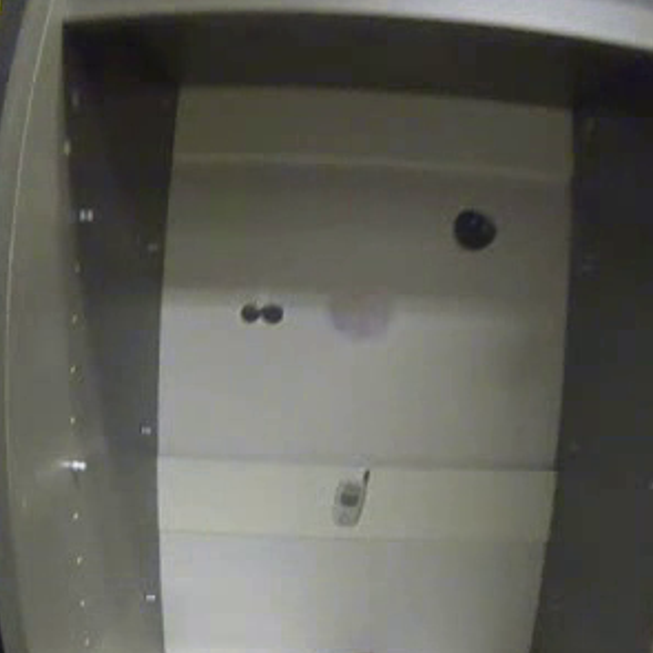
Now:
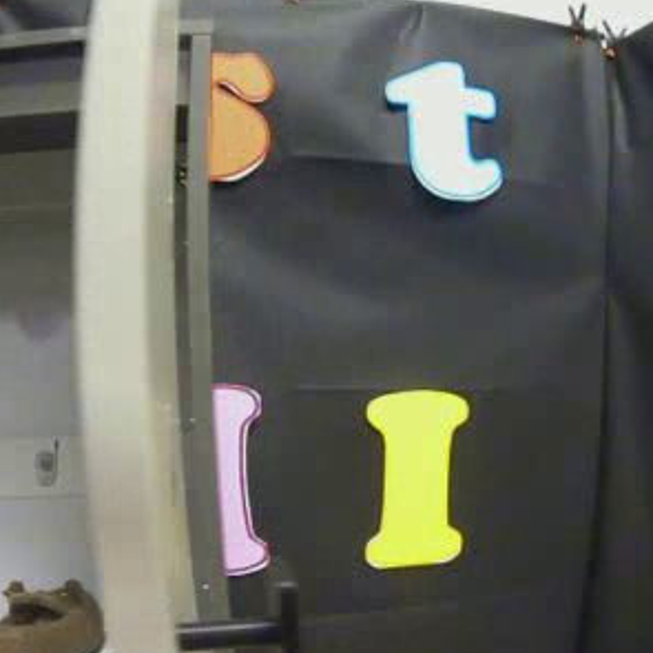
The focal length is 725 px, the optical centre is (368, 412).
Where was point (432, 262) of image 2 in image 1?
out of view
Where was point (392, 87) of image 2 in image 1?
out of view
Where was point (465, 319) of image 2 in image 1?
out of view
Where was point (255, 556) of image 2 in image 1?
hidden
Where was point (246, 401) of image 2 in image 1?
hidden
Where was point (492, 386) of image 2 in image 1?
out of view
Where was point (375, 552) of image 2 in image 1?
hidden
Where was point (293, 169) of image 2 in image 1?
hidden
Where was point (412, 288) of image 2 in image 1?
out of view
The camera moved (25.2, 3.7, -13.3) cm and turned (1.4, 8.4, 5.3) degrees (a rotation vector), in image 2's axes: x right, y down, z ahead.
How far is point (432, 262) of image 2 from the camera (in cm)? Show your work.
Match in image 1: out of view, so can't triangulate
Estimated depth ≈ 101.9 cm
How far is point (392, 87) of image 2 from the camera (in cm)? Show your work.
Match in image 1: out of view, so can't triangulate
Estimated depth ≈ 98.1 cm
